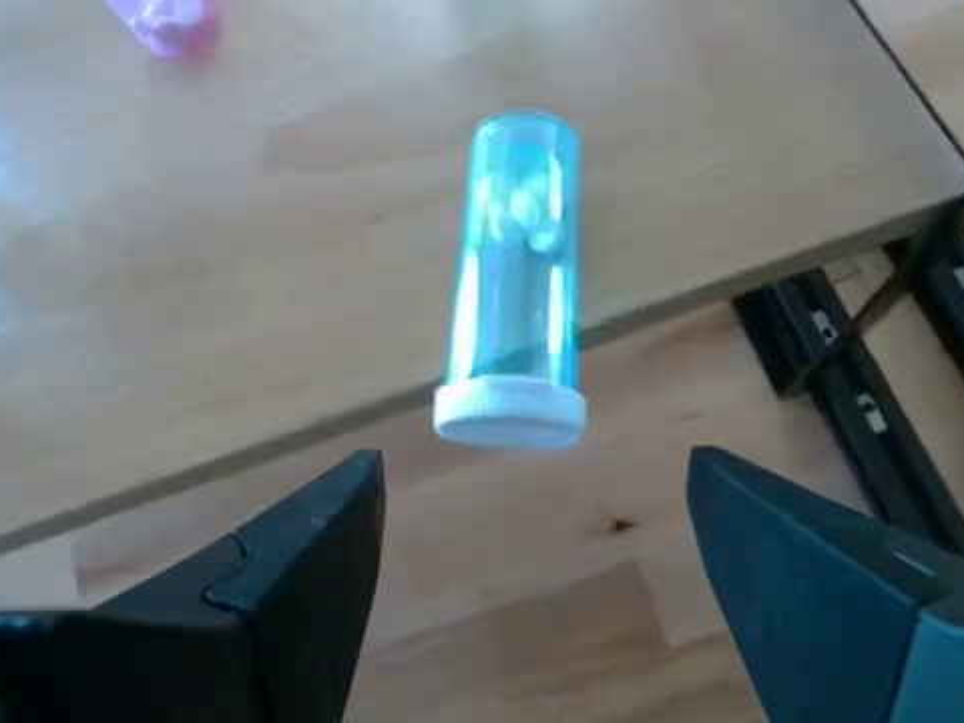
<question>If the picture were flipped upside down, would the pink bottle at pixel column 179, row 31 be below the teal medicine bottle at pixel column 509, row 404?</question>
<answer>yes</answer>
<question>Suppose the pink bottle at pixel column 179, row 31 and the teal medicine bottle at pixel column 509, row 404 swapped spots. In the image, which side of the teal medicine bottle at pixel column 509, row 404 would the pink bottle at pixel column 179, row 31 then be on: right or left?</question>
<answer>right</answer>
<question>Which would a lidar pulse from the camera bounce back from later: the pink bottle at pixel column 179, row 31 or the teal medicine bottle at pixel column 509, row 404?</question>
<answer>the pink bottle</answer>
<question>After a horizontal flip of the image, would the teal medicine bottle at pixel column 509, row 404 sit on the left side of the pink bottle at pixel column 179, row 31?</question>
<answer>yes</answer>
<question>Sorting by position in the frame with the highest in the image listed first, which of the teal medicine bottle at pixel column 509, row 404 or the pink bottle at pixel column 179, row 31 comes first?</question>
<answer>the pink bottle</answer>
